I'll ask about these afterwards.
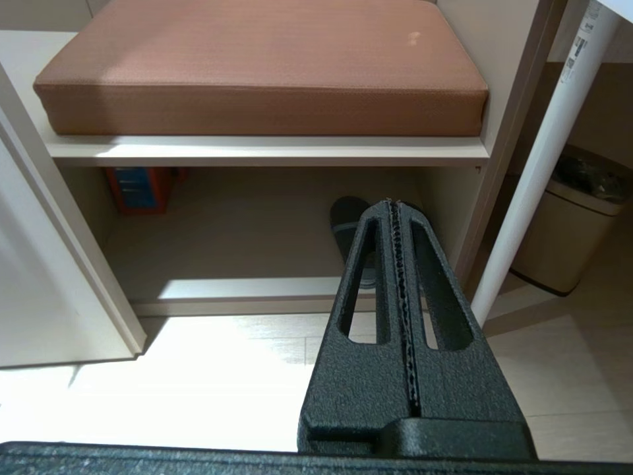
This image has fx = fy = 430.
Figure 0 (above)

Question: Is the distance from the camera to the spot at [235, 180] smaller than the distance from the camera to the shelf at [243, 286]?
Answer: No

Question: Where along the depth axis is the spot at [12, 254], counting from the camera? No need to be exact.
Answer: Around 67 centimeters

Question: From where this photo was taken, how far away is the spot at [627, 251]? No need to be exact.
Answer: Around 106 centimeters

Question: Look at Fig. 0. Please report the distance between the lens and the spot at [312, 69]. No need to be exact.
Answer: Around 67 centimeters

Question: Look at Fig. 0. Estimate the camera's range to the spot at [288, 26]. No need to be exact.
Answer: Around 78 centimeters

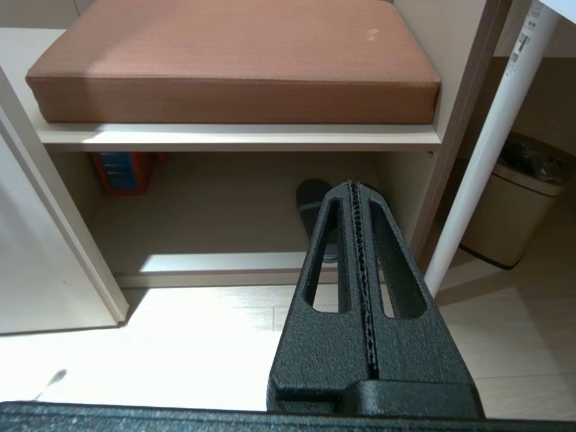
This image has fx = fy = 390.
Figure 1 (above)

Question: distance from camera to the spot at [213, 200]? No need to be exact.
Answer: Around 107 centimeters

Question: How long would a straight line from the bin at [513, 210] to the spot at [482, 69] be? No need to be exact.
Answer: Around 43 centimeters

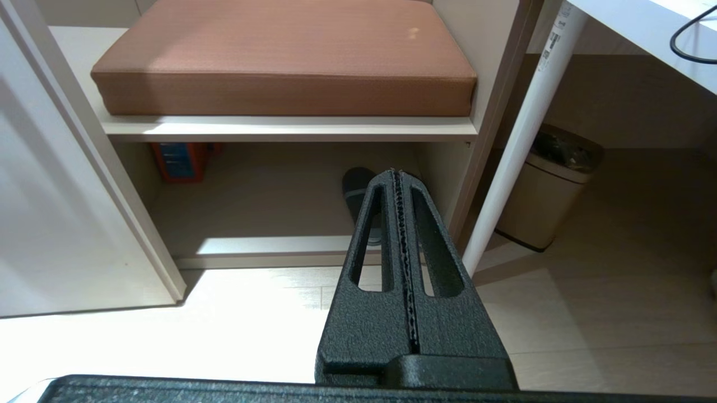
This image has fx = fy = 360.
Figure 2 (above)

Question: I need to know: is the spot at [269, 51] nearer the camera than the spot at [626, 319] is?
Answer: Yes

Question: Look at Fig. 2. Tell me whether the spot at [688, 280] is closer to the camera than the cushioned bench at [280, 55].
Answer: No

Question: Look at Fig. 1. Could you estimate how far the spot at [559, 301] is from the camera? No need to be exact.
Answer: Around 90 centimeters

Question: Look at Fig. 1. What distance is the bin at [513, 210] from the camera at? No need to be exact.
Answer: Around 86 centimeters

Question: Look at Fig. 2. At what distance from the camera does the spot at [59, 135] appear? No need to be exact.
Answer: Around 52 centimeters

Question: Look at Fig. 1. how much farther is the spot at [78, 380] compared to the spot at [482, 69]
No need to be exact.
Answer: Around 24 centimeters

